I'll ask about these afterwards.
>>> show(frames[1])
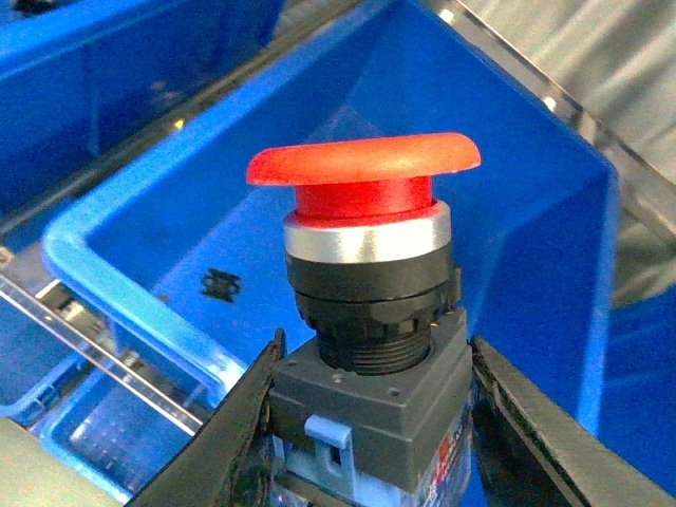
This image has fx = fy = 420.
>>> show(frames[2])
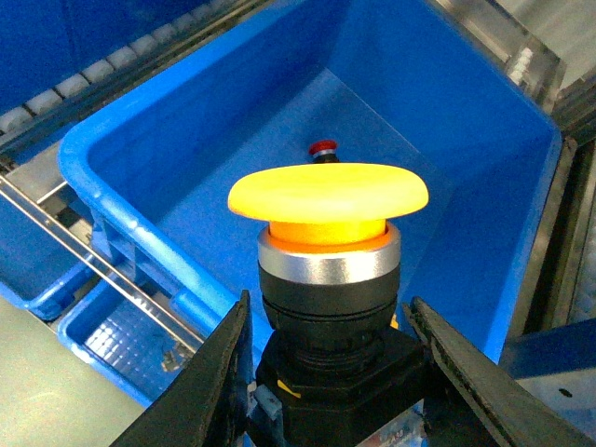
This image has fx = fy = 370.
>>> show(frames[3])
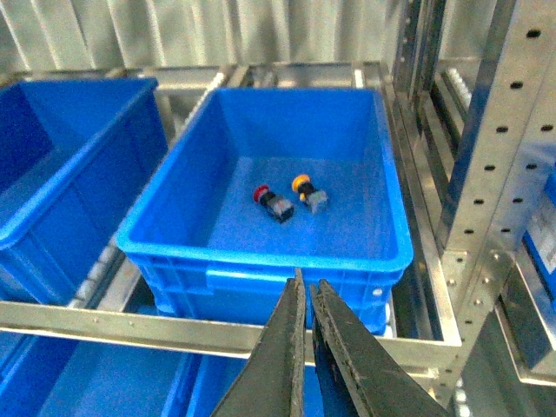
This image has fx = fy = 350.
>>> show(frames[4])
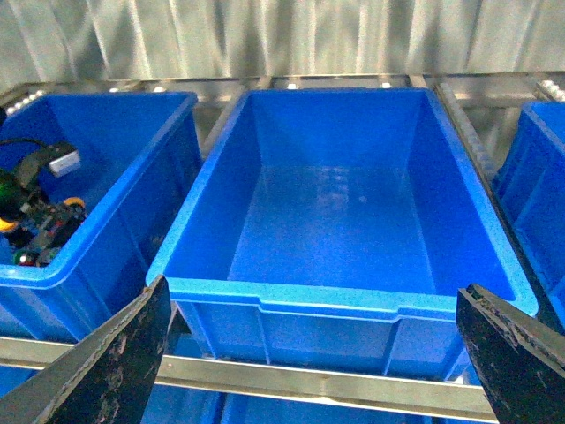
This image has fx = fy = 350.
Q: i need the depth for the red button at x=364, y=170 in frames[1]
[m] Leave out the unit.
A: 0.064
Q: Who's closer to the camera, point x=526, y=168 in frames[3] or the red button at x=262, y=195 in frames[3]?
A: point x=526, y=168 in frames[3]
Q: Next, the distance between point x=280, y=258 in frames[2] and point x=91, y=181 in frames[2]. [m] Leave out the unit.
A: 0.189
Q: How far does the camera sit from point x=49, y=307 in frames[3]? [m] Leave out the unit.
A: 0.488
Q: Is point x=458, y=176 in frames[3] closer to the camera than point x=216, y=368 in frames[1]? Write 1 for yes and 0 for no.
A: 0
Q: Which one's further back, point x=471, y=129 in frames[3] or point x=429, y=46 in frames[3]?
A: point x=429, y=46 in frames[3]
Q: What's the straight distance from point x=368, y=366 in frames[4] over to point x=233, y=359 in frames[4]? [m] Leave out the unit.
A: 0.167
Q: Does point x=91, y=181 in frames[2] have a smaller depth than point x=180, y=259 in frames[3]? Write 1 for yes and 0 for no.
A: 1
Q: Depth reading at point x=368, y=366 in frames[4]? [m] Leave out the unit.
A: 0.412
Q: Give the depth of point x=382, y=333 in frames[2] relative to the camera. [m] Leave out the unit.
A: 0.082
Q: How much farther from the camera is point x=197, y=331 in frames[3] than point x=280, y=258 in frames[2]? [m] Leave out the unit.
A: 0.393
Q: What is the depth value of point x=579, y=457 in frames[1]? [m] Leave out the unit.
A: 0.063
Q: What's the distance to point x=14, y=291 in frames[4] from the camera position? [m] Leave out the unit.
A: 0.393
